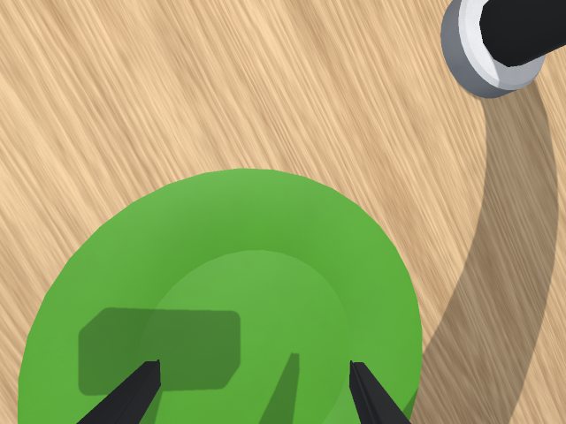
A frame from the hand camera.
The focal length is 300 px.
whats the distance to the plate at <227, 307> from the gripper fingers
[a] 4.8 centimetres
[b] 6.9 centimetres
b
how much to nudge the hand left or right for point <537, 391>
[a] 23.0 centimetres right
[b] 23.0 centimetres left
a
From the fingertips, how would one move along the gripper's axes to arrive at point <521, 217>?
[a] 21.6 centimetres right; 4.2 centimetres down; 14.4 centimetres forward
[b] 21.6 centimetres left; 4.2 centimetres down; 14.4 centimetres forward
[c] 21.6 centimetres left; 4.2 centimetres up; 14.4 centimetres forward
[d] 21.6 centimetres right; 4.2 centimetres up; 14.4 centimetres forward
d
find the forward offset of point <537, 391> from the fingertips along the tool axis
[a] 3.2 centimetres
[b] 12.7 centimetres
[c] 1.6 centimetres
[d] 6.4 centimetres
b
